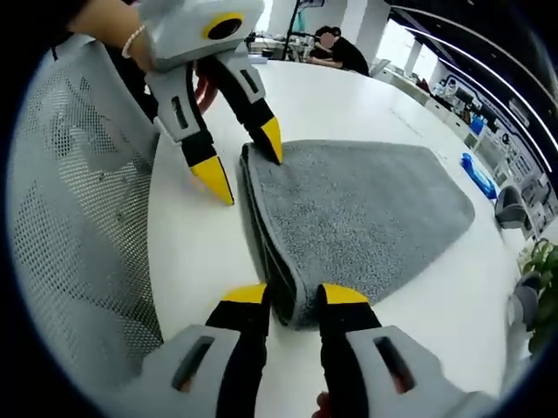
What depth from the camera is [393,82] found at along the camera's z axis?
2.27m

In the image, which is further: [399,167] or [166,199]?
[399,167]

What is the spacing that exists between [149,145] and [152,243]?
145mm

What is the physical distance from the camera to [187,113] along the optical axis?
112 millimetres

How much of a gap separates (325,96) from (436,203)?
0.33 m

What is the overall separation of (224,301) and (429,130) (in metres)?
0.70

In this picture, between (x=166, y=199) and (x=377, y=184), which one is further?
(x=377, y=184)

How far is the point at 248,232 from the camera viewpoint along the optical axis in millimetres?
145

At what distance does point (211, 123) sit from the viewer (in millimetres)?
234

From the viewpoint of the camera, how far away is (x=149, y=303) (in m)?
0.09

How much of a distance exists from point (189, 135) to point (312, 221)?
0.393ft

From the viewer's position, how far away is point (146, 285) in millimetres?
101

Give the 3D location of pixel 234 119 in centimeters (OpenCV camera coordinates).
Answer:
(-7.9, -12.5, 24.5)

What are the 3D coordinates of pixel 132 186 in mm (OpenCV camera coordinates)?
(-165, -18, 144)

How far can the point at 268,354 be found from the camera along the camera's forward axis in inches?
3.62

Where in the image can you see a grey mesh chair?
[78,218]

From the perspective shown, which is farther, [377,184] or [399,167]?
[399,167]

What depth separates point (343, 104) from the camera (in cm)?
35.8
